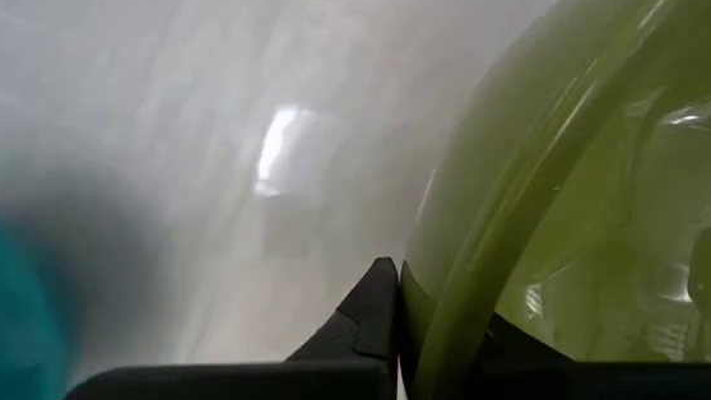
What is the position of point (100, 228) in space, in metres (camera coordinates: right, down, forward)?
(-0.131, 0.015, 0.212)

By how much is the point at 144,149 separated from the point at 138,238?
0.150ft

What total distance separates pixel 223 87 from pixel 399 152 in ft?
0.309

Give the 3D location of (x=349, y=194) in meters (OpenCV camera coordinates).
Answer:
(-0.003, -0.003, 0.213)

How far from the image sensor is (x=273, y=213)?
0.699ft

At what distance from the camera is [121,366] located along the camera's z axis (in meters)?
0.223

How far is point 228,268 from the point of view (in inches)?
8.45

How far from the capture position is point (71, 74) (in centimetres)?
20.7

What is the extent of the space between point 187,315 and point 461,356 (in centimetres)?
18.9

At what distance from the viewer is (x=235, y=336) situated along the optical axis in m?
0.217

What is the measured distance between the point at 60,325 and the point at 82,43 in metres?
0.144

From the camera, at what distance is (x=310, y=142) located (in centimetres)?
21.1

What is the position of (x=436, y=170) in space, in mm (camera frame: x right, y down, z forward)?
(42, -15, 213)

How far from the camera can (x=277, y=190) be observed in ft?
0.697

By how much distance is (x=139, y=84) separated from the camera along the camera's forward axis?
0.208 m

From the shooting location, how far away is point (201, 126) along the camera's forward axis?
0.210m

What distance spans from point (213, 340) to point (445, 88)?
17.8 cm

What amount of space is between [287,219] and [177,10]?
11.6 cm
